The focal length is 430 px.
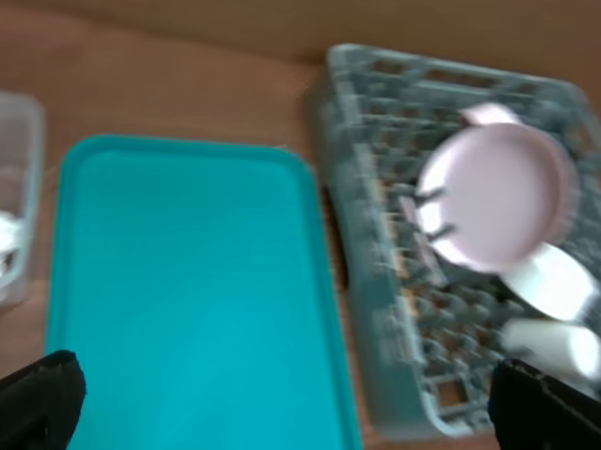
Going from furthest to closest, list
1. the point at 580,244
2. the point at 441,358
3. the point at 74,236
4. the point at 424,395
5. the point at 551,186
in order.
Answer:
the point at 580,244 > the point at 441,358 > the point at 551,186 > the point at 74,236 > the point at 424,395

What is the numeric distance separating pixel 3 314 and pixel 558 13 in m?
0.837

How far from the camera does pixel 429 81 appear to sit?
2.249ft

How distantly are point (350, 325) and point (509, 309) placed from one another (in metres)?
0.222

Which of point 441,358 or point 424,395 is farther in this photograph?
point 441,358

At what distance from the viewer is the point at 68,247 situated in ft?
1.444

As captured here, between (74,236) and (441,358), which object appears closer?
(74,236)

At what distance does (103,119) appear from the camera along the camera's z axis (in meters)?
0.521

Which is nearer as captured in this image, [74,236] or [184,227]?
[74,236]

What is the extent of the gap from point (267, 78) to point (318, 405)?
18.22 inches

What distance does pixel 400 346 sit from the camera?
44.5 cm

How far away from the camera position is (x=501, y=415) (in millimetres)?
93

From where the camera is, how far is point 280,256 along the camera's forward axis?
0.528 metres

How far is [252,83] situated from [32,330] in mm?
431

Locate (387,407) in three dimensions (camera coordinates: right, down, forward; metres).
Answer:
(0.092, 0.193, 0.457)

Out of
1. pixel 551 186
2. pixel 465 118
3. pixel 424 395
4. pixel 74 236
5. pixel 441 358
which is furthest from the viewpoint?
pixel 465 118

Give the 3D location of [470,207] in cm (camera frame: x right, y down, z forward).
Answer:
(22.2, -2.2, 56.4)

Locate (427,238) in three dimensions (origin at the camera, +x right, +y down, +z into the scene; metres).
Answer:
(0.168, 0.018, 0.575)

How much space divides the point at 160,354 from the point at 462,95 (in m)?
0.604

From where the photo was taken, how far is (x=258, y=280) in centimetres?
50.5

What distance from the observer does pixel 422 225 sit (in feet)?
1.901

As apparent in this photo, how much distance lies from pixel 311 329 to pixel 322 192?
0.189 metres

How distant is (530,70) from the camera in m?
0.773
